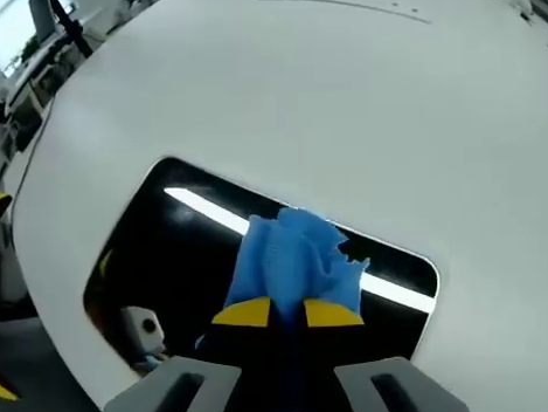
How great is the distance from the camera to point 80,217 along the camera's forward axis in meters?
0.200

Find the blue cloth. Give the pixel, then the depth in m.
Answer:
(290, 254), 0.112 m

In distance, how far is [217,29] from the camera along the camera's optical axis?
29.5 centimetres

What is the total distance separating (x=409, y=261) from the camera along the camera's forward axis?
12.7 cm

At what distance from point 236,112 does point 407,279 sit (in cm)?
18.8

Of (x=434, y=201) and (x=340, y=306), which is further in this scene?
(x=434, y=201)

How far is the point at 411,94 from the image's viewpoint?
7.18 inches

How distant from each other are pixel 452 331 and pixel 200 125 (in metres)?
0.256

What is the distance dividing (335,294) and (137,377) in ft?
0.524

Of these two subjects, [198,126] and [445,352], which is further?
[198,126]

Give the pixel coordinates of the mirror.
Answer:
(167, 242)

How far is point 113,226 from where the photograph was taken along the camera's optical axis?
0.593 ft

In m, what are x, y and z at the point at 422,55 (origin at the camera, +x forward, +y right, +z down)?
(0.202, 0.169, -0.167)

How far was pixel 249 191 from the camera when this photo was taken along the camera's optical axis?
6.55 inches

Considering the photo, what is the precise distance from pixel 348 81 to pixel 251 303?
0.663 ft

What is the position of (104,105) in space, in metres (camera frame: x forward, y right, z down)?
(0.277, -0.250, -0.142)

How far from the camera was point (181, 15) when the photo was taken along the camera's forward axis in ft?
1.216

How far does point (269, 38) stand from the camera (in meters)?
0.255

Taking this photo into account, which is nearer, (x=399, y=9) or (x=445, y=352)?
(x=445, y=352)
